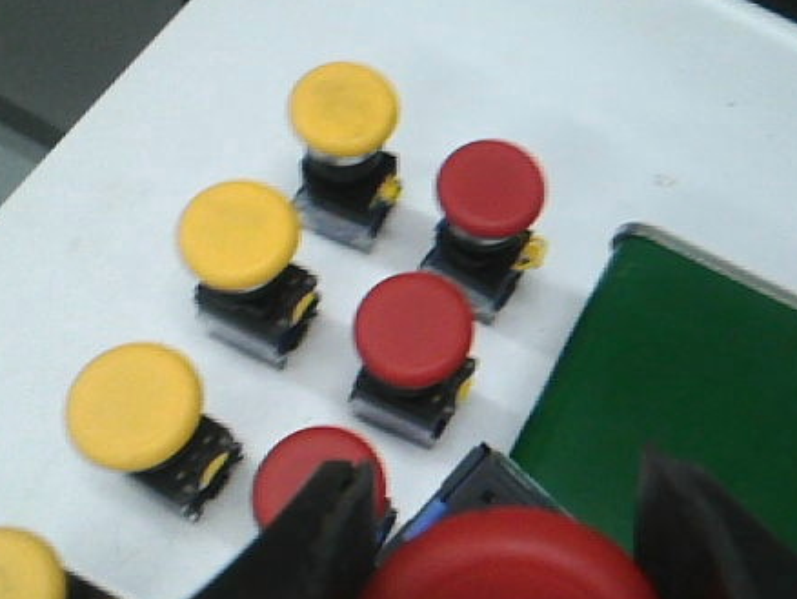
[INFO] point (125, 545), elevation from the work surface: 0 centimetres
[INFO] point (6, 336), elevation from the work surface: 0 centimetres
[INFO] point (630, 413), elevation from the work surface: 7 centimetres
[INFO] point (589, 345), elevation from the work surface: 7 centimetres
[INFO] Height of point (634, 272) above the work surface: 7 centimetres
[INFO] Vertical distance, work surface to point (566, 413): 7 centimetres
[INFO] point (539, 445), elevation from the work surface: 7 centimetres
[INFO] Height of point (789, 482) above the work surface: 7 centimetres
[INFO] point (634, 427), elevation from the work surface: 7 centimetres
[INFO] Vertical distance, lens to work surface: 33 centimetres
